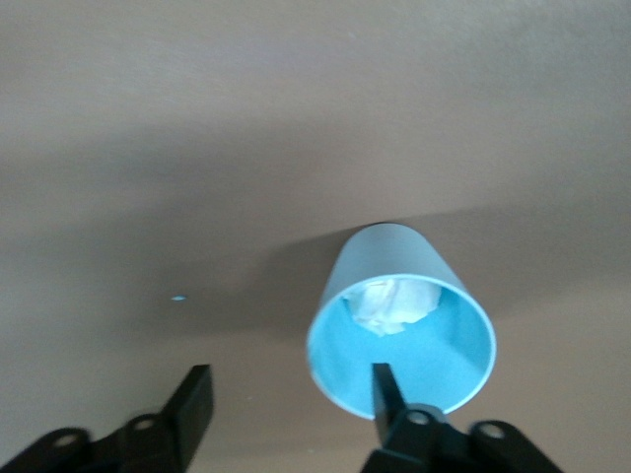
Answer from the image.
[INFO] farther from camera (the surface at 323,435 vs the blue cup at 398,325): The surface at 323,435
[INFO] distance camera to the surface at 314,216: 0.224 m
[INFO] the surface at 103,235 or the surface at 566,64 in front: The surface at 566,64
